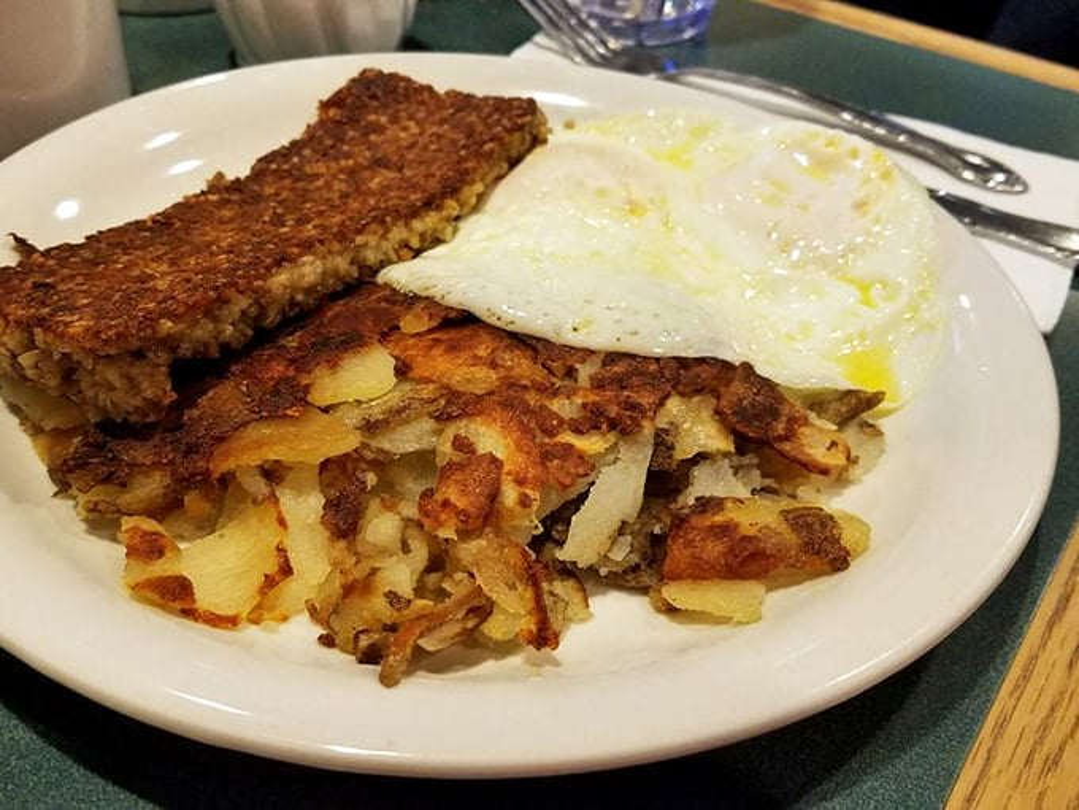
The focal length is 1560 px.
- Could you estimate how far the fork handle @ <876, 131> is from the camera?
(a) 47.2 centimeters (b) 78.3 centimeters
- a
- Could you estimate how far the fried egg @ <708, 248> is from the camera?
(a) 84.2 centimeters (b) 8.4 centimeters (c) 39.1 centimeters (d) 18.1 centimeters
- c
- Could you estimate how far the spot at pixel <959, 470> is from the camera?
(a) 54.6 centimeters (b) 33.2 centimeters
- b
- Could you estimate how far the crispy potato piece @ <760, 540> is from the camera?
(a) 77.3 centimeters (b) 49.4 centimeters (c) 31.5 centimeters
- c
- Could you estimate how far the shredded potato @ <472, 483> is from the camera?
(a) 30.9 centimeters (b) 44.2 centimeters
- a
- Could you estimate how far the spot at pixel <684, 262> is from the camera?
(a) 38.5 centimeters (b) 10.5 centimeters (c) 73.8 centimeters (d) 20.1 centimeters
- a
